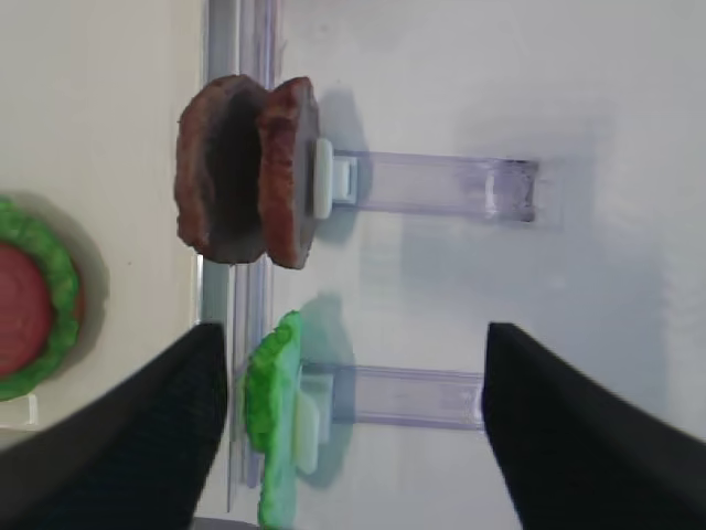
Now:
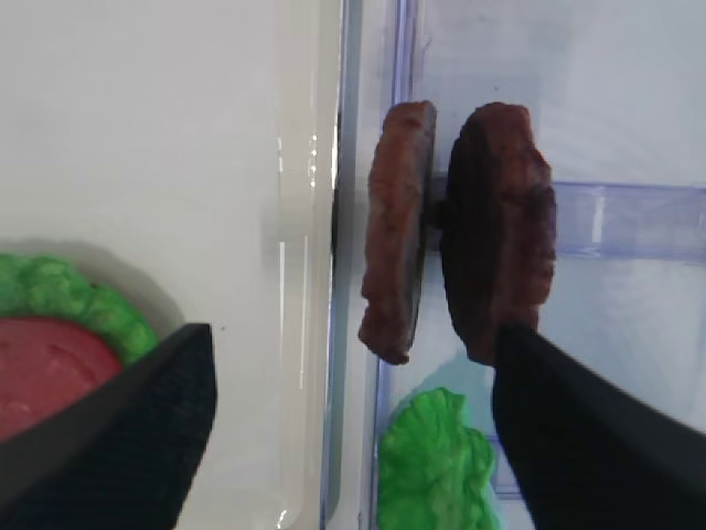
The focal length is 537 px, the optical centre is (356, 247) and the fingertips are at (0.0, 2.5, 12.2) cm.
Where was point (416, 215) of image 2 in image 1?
[201, 139]
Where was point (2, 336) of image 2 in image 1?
out of view
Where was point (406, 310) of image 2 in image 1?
[202, 208]
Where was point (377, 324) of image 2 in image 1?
[184, 219]
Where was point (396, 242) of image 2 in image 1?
[187, 157]
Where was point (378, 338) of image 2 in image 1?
[187, 231]
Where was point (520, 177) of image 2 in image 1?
[271, 112]
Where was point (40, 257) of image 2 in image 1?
out of view
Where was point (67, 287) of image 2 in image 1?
[6, 217]
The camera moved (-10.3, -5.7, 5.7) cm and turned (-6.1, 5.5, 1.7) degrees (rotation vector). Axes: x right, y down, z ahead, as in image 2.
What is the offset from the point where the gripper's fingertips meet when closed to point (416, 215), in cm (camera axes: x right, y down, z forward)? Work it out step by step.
In image 1: (201, 139)
Lens distortion: small
Corrected for the turn = (201, 139) rotated by (6.1, -5.5, -1.7) degrees = (134, 79)
Disparity in x = 134 - 416 = -282 px
Pixels from centre = 134 - 356 = -222 px
Depth = (focal length * move right - pixels from centre * move ahead) / disparity = (537 * (-10.3) - (-222) * 5.7) / (-282) = (-5531.1 - (-1265.4)) / (-282) = -4265.7 / (-282) = 15.1 cm
Right of the camera = (x - centre x) * depth / focal length = (416 - 356) * 15.1 / 537 = 1.7 cm
Down from the camera = (y - centre y) * depth / focal length = (215 - 247) * 15.1 / 537 = -0.9 cm
From the fingertips = (right, down, depth) - fingertips = (1.7, -0.9, 15.1) - (0.0, 2.5, 12.2) = (1.7, -3.4, 2.9) cm
Between the fingers? no
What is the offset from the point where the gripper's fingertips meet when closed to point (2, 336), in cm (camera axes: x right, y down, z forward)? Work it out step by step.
In image 1: out of view, so can't triangulate
Depth by eye: about 21.3 cm
Right of the camera = (x - centre x) * depth / focal length = (2 - 356) * 21.3 / 537 = -14.0 cm
Down from the camera = (y - centre y) * depth / focal length = (336 - 247) * 21.3 / 537 = 3.5 cm
From the fingertips = (right, down, depth) - fingertips = (-14.0, 3.5, 21.3) - (0.0, 2.5, 12.2) = (-14.0, 1.0, 9.1) cm
Between the fingers? no
